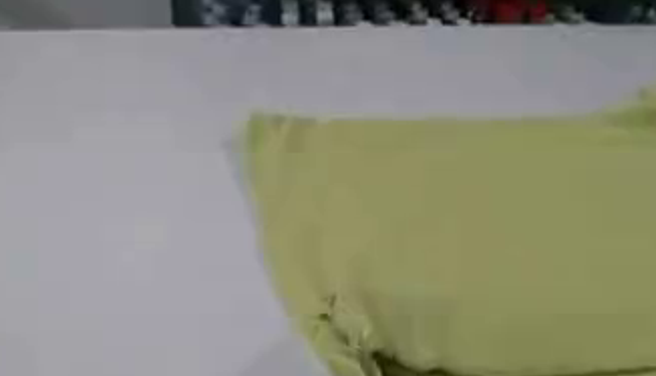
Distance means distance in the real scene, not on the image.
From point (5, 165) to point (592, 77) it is 431 millimetres.
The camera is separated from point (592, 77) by 537 millimetres.
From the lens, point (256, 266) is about 299 millimetres away.
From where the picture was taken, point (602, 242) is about 323 millimetres away.
